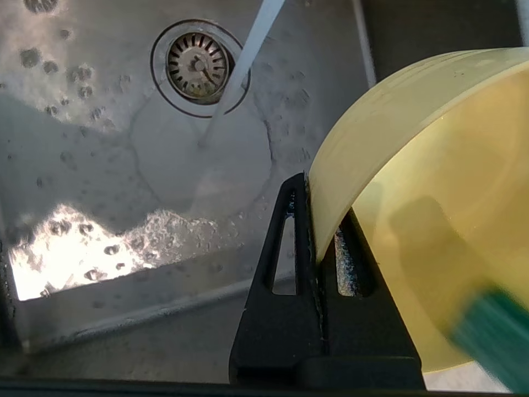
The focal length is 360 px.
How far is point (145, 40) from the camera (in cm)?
40.9
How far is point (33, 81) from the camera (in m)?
0.366
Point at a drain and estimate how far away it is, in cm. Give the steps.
Pixel: (198, 61)
Edges: (185, 97), (209, 36)
Size in pixels = √((209 - 185)² + (97 - 36)²) = 66 px
True size ≈ 8.2 cm
Distance = focal length · true size / size in pixels = 360 · 8.2 / 66 = 44.7 cm
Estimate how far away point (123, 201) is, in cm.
39.1
